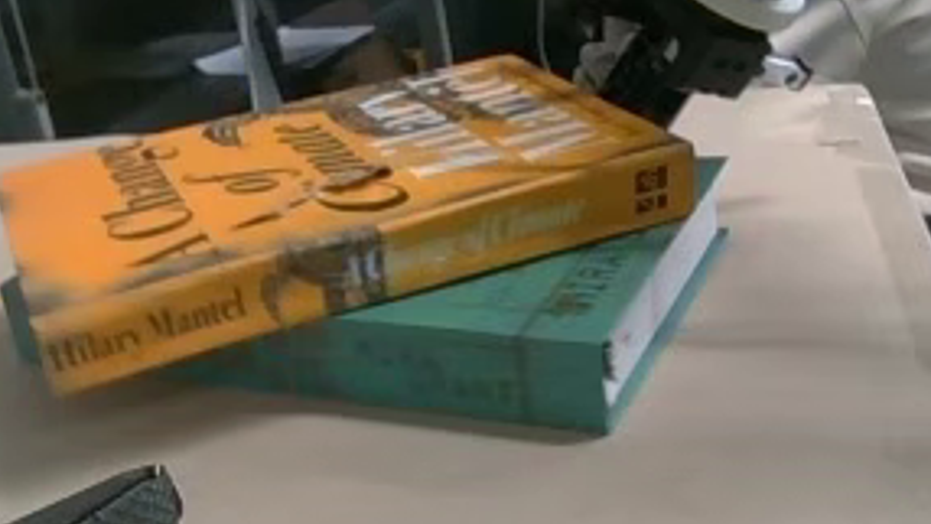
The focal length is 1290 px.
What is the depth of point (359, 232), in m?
0.413
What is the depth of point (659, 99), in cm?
50.2
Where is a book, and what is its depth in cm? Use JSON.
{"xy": [180, 242], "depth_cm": 42.0}
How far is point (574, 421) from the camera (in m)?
0.405
